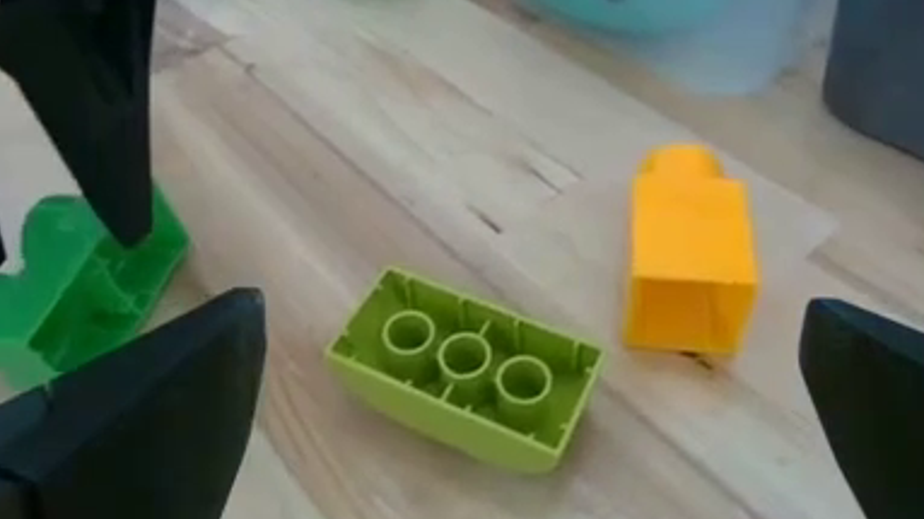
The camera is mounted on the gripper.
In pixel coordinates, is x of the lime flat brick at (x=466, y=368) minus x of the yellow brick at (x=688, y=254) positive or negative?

Negative

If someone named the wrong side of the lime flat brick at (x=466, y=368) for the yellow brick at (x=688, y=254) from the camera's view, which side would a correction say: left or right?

Right

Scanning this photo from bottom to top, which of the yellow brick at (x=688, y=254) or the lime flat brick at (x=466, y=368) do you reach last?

The yellow brick

